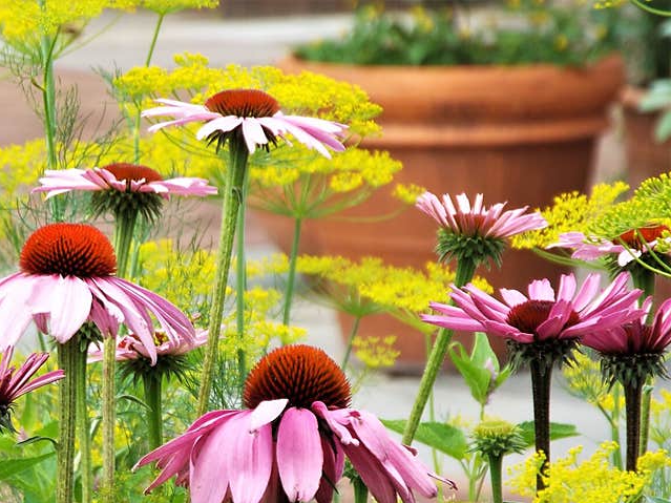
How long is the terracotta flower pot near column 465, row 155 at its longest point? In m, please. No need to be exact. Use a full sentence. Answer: At full length, the terracotta flower pot near column 465, row 155 measures close to 0.58 m.
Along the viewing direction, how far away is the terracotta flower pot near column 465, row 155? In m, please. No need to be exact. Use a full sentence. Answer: Along the camera's viewing axis, the terracotta flower pot near column 465, row 155 is 3.17 m out.
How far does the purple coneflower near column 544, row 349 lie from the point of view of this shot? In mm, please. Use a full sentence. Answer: The purple coneflower near column 544, row 349 has a depth from the camera of 973 mm.
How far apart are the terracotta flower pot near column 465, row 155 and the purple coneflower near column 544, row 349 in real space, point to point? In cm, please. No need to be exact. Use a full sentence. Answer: The estimated distance from the purple coneflower near column 544, row 349 to the terracotta flower pot near column 465, row 155 is 223 cm.
